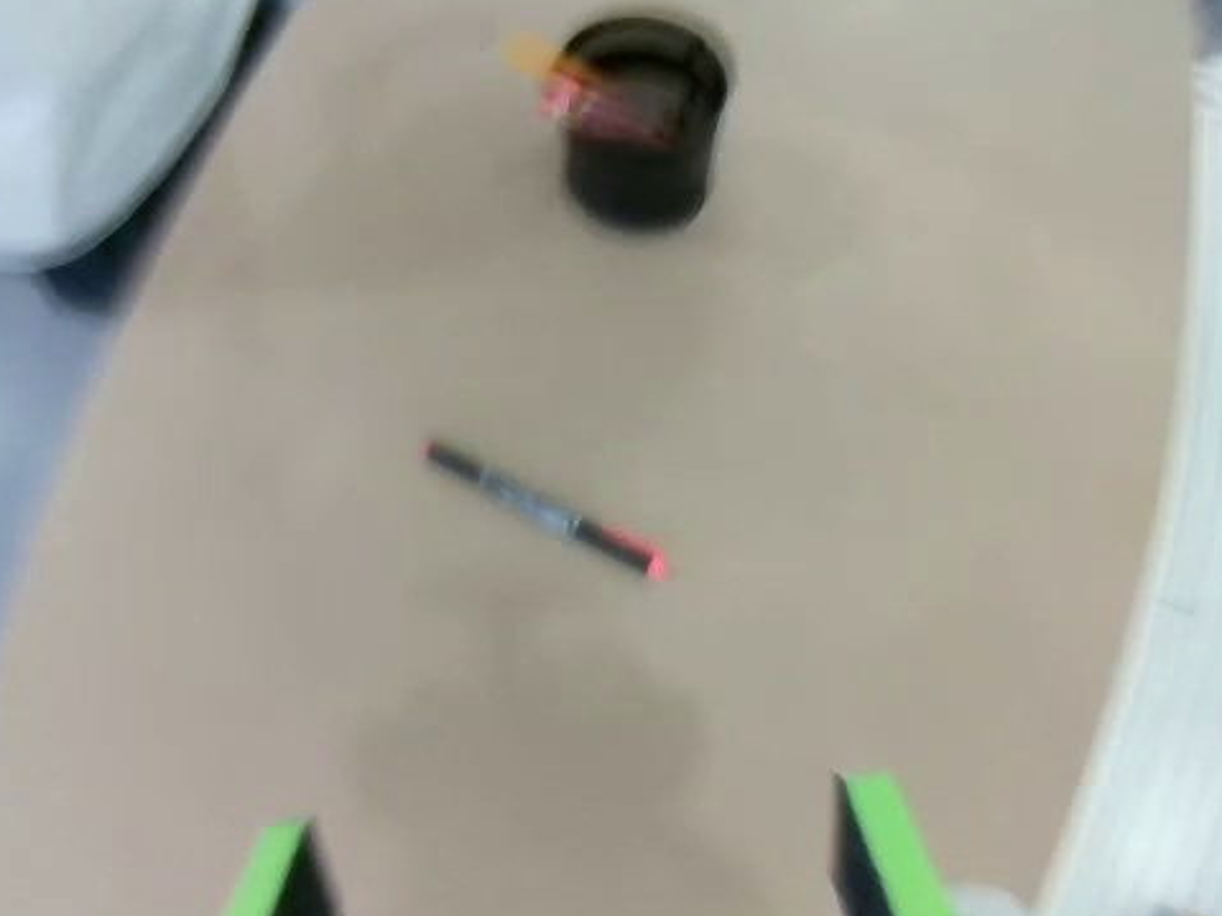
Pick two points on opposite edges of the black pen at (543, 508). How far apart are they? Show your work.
Actual size ≈ 13.6 cm
Edges: (426, 452), (667, 569)
Size in the image = √((667 − 426)² + (569 − 452)²) = 268 px
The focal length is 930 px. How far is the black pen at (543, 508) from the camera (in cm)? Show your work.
Depth = focal length × actual size ÷ size in the image = 930 × 13.6 ÷ 268 = 47.2 cm
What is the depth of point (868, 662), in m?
0.458
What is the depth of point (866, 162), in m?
0.487
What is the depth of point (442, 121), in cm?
49.7
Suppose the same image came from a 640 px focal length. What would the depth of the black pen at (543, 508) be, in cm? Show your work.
Depth = focal length × actual size ÷ size in the image = 640 × 13.6 ÷ 268 = 32.5 cm
